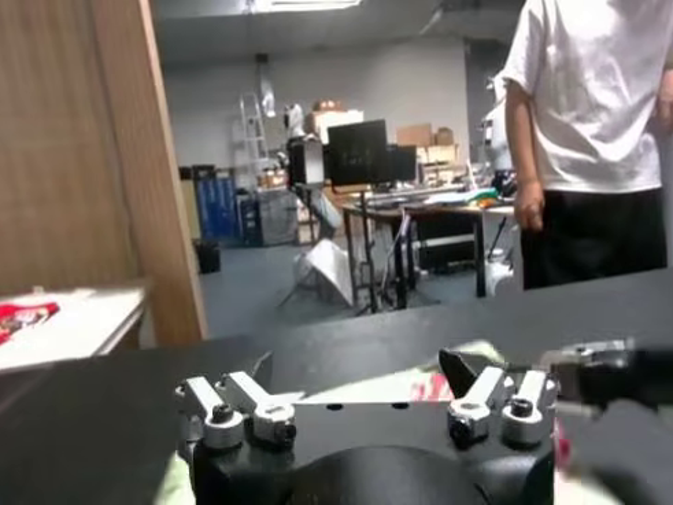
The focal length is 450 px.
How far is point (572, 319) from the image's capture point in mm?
600

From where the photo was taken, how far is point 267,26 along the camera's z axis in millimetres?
6393

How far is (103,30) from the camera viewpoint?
3.987ft

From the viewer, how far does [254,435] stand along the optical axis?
0.157m

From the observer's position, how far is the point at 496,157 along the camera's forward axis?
276.9 centimetres

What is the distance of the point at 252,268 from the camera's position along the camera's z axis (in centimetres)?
528.6

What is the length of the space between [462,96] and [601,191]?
6.990 metres

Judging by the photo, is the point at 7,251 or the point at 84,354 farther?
the point at 7,251

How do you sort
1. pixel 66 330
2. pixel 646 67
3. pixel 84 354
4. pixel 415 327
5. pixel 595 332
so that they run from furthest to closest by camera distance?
pixel 646 67 > pixel 66 330 > pixel 84 354 > pixel 415 327 > pixel 595 332

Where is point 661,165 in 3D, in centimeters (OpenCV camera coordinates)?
(89.7, -24.0, 122.5)

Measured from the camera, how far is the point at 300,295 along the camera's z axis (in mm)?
3931

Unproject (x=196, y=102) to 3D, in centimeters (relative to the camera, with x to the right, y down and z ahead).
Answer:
(-232.2, -248.7, 750.2)

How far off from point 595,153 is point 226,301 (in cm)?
340.3

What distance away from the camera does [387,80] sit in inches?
294.10

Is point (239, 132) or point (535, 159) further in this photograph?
point (239, 132)

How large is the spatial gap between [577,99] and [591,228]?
319 millimetres

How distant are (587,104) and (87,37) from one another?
4.427 feet

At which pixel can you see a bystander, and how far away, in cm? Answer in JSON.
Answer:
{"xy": [595, 132], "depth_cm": 106.4}
